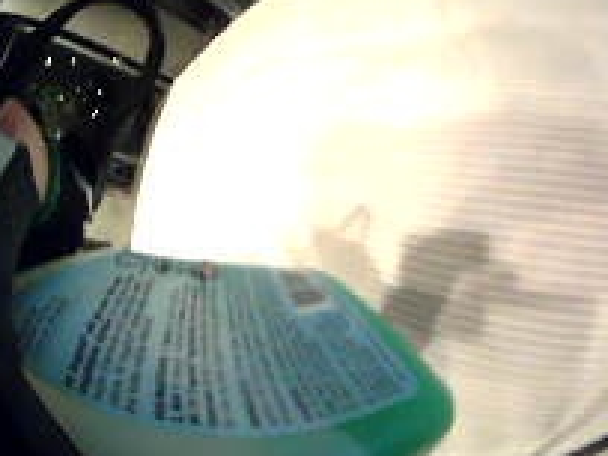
Tell me the distance from the viewpoint to the spot at pixel <445, 228>. Use cm. -> 12.6 cm
Which is further off, the spot at pixel <382, 147> or the spot at pixel <493, 210>? -> the spot at pixel <382, 147>
Not the pixel distance, the real one: how far is the spot at pixel <445, 207> from the spot at pixel <523, 67> (cm)? -> 11.1 cm
Give the depth of the spot at pixel <445, 207> relative to the camera. Use cm. -> 12.7 cm
depth of the spot at pixel <442, 228>
Use cm. -> 12.7 cm
Any idea how far the spot at pixel <454, 257> is from the spot at pixel <442, 228> (cm)? -> 1.9 cm
Checking: how far is the spot at pixel <454, 257> from my camera right now (cm)? -> 12.1 cm
Where along the depth axis is the spot at pixel <523, 67>, counting from the camera (cm)? -> 8.6 cm
